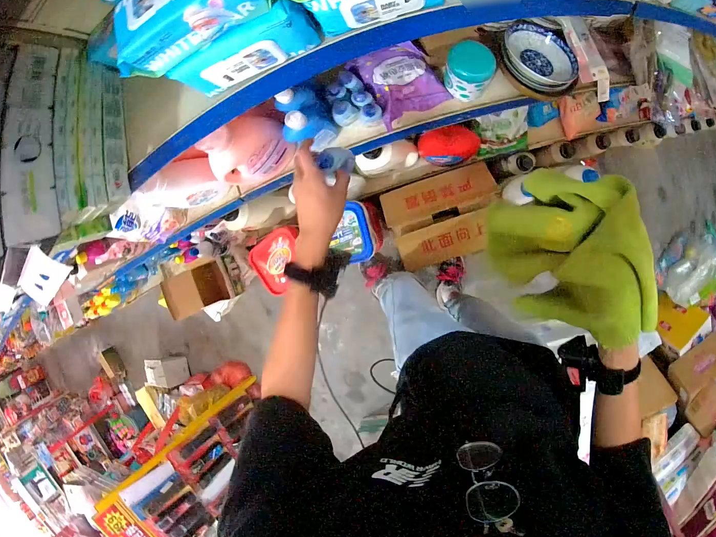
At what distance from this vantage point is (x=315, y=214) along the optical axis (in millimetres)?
404

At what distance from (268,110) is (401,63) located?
0.303 metres

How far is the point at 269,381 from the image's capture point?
399mm

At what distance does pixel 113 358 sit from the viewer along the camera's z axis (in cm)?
185.1

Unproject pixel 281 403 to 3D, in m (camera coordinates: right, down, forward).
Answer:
(-0.099, 0.173, 0.370)

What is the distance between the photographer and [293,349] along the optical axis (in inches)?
15.89

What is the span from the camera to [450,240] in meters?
1.013

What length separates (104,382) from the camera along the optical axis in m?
1.733

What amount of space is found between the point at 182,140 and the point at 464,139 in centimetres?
79.7

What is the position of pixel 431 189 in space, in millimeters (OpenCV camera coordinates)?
(236, -254, 972)

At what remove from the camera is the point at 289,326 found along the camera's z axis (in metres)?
0.404

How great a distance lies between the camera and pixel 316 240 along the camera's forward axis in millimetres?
408

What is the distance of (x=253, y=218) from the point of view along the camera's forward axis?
1.042 m

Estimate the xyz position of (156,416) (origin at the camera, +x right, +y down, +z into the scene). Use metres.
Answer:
(-1.245, 0.907, 1.483)

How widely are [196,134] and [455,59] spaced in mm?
471

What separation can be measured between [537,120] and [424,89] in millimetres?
598

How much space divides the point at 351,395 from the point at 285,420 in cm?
121.9

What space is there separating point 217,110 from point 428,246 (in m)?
0.806
